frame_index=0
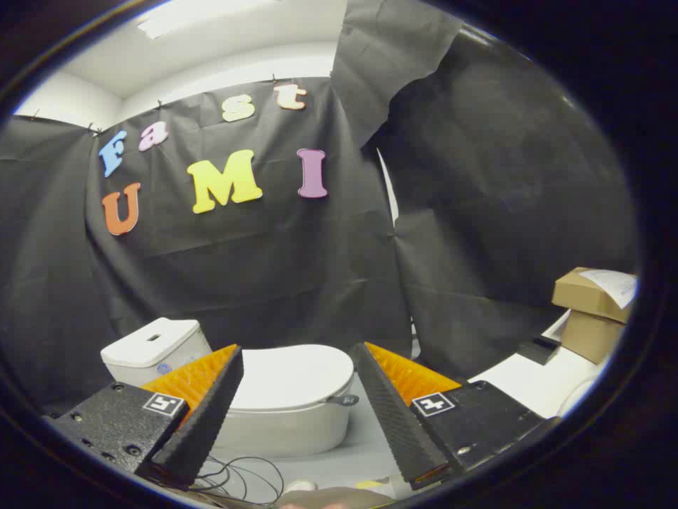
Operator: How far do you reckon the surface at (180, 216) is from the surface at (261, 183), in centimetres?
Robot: 49.3 centimetres.
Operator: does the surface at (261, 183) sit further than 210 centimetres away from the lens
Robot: No.
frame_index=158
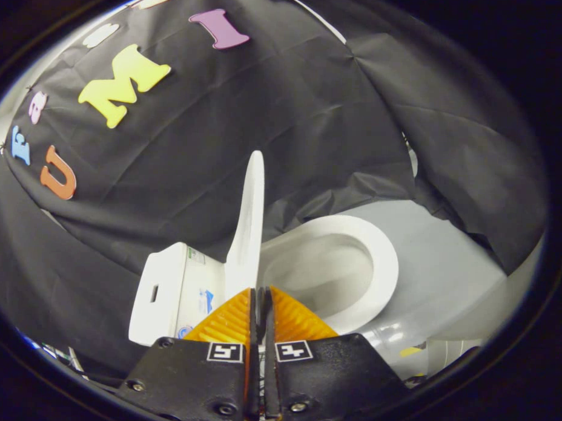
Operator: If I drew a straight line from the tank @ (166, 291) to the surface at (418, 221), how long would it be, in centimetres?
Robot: 107.6 centimetres.
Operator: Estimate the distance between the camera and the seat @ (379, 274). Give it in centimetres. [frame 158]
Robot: 33.5 centimetres.
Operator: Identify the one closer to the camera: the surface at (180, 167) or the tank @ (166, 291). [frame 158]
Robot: The tank @ (166, 291).
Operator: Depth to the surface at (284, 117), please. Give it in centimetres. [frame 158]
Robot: 78.9 centimetres.
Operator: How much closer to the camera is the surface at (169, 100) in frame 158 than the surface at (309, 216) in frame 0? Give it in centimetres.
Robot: 60.2 centimetres.
